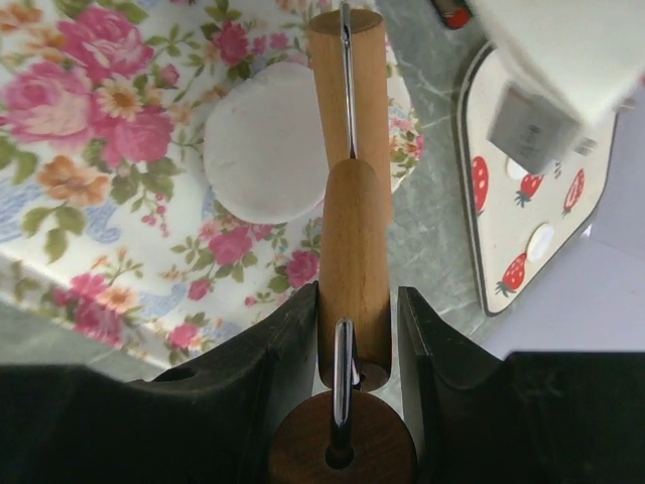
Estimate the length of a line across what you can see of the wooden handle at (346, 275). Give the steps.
Real size: about 2.1 cm
Edge pixels: (319, 275), (387, 275)
Size in pixels = 387 - 319 = 68 px
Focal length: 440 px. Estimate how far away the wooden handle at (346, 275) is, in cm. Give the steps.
Distance from the camera = focal length * real size / size in pixels = 440 * 2.1 / 68 = 13.6 cm
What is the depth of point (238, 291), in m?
0.271
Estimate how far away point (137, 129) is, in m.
0.190
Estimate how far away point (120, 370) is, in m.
0.242
